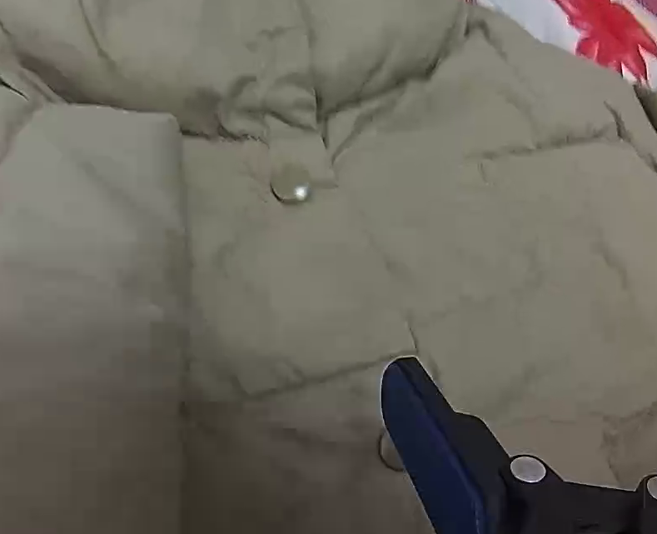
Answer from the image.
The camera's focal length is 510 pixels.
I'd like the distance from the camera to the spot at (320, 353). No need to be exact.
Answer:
The depth is 16 cm.
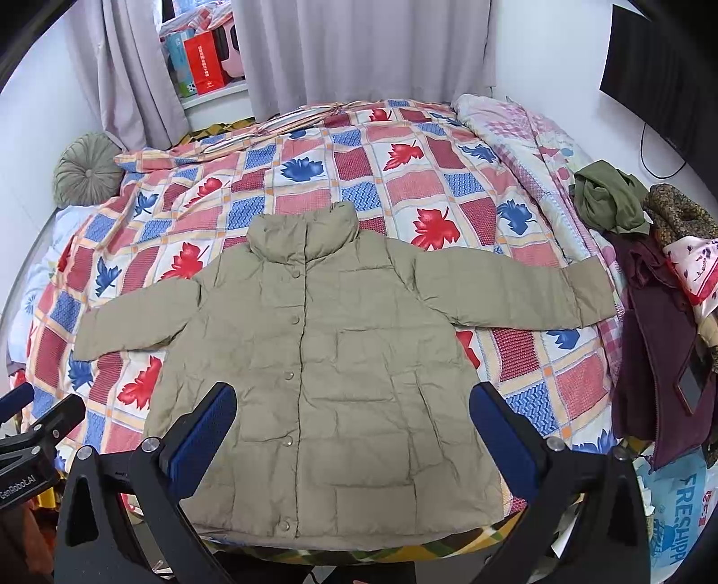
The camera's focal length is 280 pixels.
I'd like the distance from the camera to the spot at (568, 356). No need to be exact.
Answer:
The depth is 39 cm.
